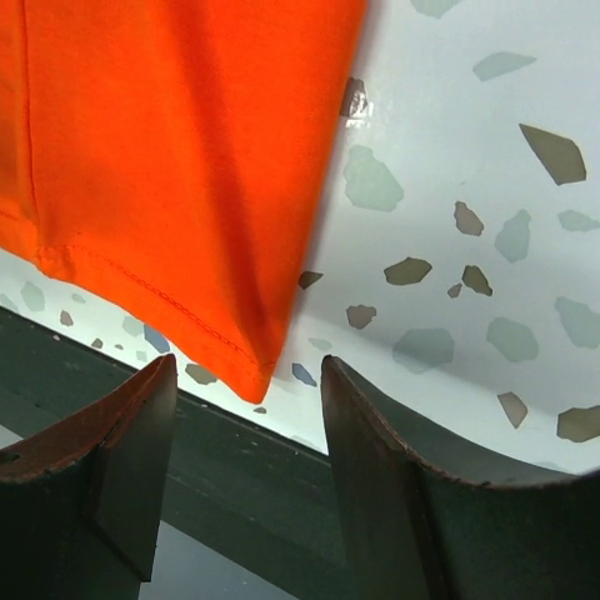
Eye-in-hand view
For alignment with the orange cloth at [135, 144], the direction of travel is left.
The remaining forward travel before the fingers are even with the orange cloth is sixty-one millimetres.
